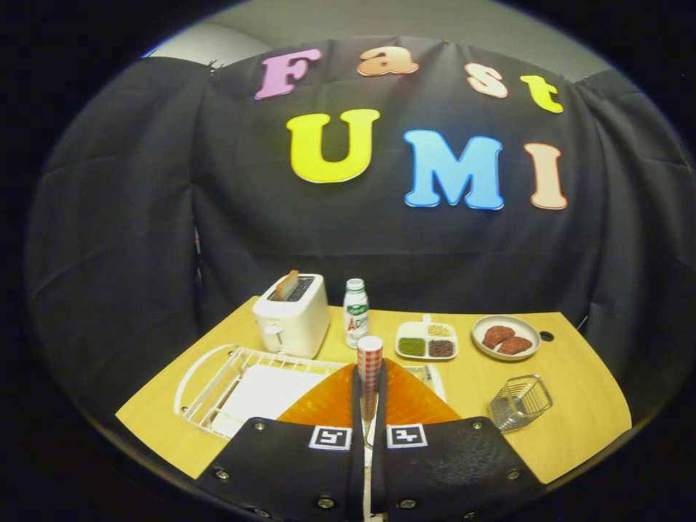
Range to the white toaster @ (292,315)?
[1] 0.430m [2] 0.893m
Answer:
[1] 0.430m
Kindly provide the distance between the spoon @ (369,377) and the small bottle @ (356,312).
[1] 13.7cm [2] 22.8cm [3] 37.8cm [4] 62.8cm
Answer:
[3] 37.8cm
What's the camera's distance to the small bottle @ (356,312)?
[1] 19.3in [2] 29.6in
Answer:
[1] 19.3in
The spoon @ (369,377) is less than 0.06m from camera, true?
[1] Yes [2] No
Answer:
[2] No
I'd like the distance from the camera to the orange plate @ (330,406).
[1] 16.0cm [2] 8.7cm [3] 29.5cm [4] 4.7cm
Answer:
[2] 8.7cm
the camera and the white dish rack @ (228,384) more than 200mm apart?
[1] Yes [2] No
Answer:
[1] Yes
